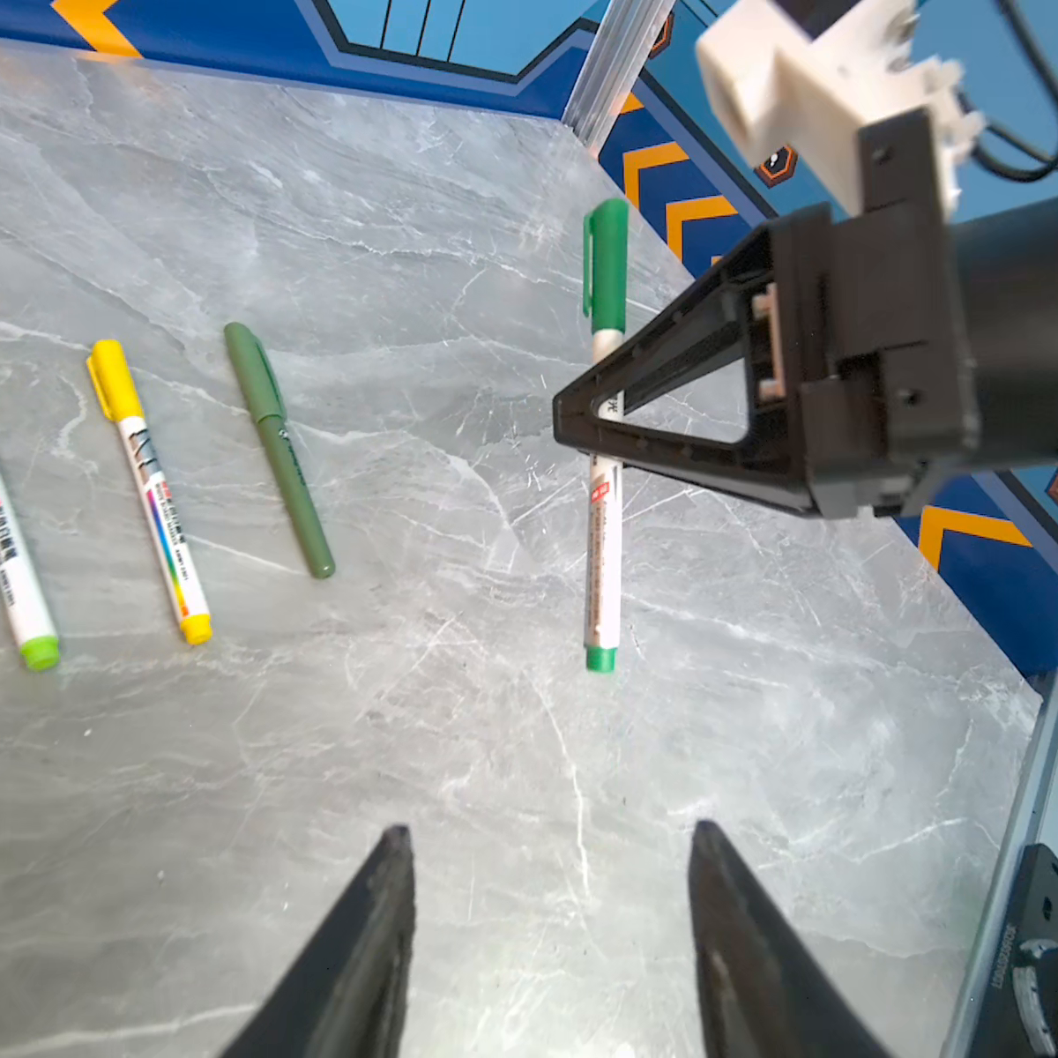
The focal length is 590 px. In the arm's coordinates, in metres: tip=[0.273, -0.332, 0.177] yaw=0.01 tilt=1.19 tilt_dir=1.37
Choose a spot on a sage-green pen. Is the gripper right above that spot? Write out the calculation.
Sage-green pen: at (261, 391)
Spot straight below the gripper: (344, 941)
Error right in the image ≈ -0.088 m
Error up in the image ≈ 0.208 m
Image right, in the arm's axes = (cos(yaw), sin(yaw)) = (cos(0.01), sin(0.01)) = (1.000, 0.010)
Image up, in the arm's axes = (-sin(yaw), cos(yaw)) = (-0.010, 1.000)
Move = error right · image right + error up · image up = -0.088 · (1.000, 0.010) + 0.208 · (-0.010, 1.000) = (-0.090, 0.207) m
Goal = tip + move = (0.273, -0.332) + (-0.090, 0.207) = (0.183, -0.125) m
Length of the move = √((-0.090)² + 0.207²) = 0.226 m
Lined up (within 0.02 m)? 0.226 ≥ 0.02, so no
